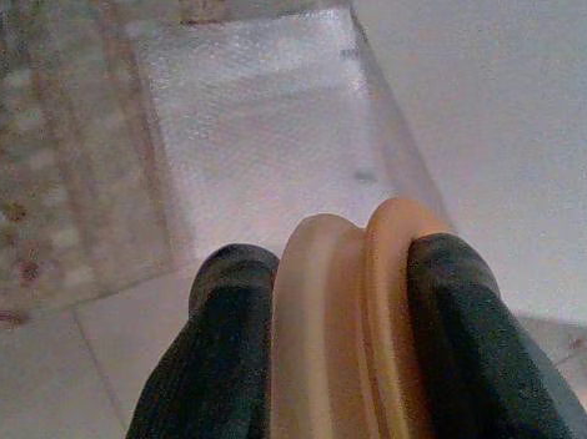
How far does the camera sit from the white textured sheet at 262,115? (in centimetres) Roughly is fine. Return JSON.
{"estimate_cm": 67}
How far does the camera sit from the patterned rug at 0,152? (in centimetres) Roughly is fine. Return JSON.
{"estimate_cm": 64}
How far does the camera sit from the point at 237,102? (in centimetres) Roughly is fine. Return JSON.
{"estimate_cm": 67}
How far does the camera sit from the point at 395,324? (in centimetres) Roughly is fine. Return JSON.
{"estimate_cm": 7}
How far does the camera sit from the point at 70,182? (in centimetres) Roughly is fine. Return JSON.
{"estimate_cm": 65}
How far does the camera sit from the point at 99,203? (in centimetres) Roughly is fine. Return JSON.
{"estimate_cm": 65}
